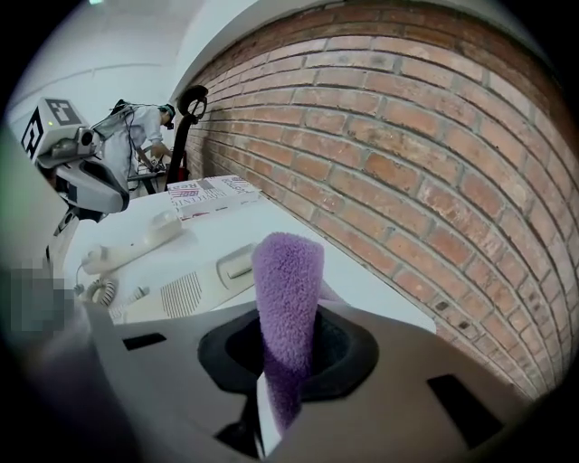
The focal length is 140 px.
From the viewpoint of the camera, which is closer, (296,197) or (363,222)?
(363,222)

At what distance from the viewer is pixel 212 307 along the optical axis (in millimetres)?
117

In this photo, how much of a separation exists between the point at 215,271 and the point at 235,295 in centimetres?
4.2

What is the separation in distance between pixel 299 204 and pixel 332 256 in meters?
0.17

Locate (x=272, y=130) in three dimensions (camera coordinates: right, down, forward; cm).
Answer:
(-5.9, -31.9, 37.5)

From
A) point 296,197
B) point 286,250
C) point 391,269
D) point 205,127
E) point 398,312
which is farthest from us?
point 205,127

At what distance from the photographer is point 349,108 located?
0.740ft

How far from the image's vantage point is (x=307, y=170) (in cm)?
34.6

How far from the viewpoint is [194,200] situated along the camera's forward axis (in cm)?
29.2

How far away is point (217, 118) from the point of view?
22.46 inches

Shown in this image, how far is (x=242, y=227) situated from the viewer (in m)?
0.32

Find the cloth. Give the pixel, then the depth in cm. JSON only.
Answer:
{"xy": [289, 299], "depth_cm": 6.5}

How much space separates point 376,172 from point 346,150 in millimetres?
83

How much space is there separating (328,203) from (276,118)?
0.32 metres

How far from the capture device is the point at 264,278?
0.231 ft

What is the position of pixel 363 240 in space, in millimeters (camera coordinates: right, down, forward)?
(171, 22, 303)

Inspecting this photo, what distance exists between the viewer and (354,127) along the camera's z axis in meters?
0.24

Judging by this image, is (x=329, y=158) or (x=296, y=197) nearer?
(x=329, y=158)
